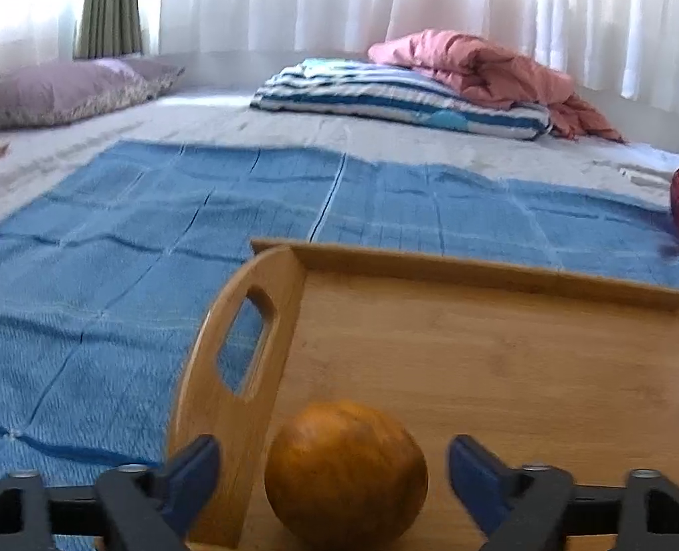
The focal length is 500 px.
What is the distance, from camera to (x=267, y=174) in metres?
0.57

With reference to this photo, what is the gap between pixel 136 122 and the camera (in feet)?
3.16

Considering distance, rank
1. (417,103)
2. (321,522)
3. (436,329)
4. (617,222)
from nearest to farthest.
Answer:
(321,522) → (436,329) → (617,222) → (417,103)

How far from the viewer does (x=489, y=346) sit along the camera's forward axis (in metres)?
0.28

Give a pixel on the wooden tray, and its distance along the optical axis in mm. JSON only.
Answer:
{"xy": [526, 354], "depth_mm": 275}

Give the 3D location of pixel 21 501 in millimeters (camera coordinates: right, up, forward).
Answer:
(-62, -42, 75)

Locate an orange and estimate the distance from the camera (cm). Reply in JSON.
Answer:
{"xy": [347, 479], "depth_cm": 13.6}

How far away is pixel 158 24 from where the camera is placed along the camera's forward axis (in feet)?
4.98

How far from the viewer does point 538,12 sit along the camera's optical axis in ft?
4.67

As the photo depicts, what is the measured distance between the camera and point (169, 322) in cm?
28.4

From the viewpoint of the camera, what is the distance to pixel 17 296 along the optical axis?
0.991 feet

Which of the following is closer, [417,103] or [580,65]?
[417,103]

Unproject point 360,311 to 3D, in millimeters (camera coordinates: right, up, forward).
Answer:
(13, -22, 304)

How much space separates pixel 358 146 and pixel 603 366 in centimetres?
61.5

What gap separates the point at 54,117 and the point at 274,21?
0.83 meters

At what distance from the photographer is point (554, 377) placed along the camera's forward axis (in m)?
0.26

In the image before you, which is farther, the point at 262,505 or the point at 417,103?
the point at 417,103

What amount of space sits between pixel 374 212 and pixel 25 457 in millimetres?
372

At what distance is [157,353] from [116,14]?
5.175ft
